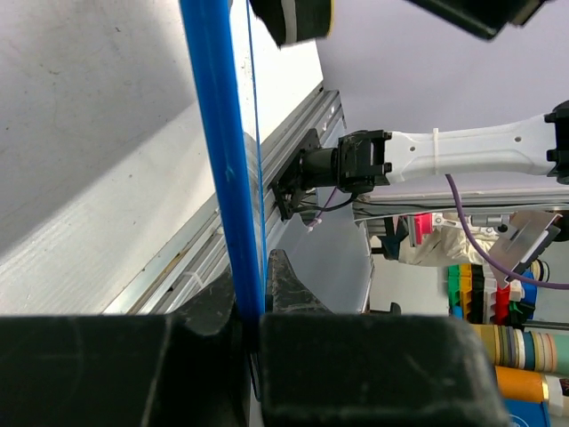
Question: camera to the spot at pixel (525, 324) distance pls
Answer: 246.8cm

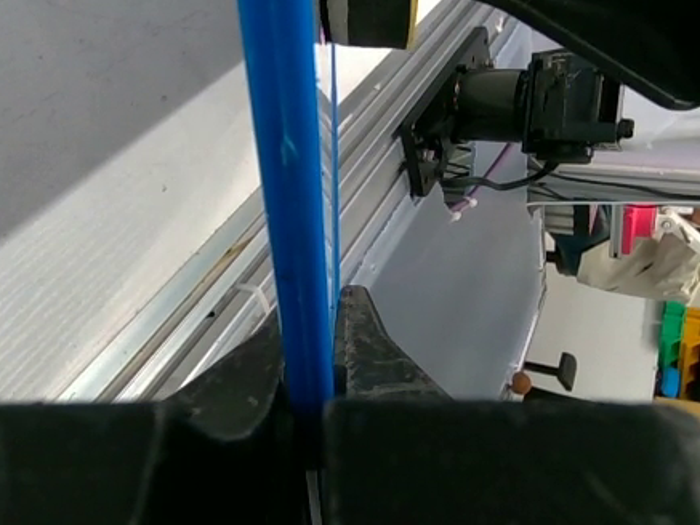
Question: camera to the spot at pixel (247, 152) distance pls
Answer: 31.0cm

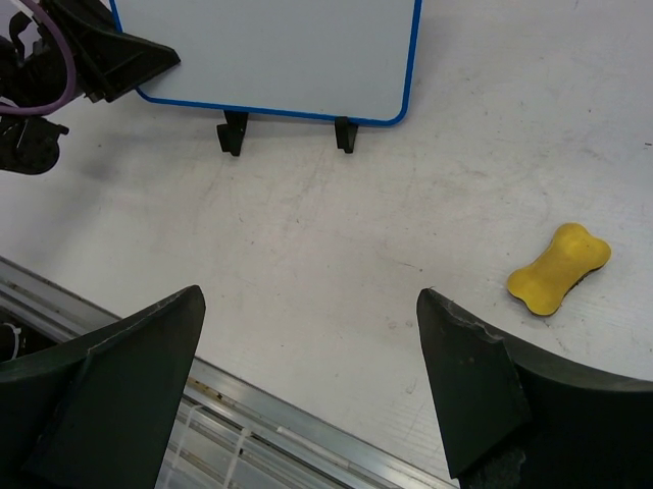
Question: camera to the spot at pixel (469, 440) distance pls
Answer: 9.6cm

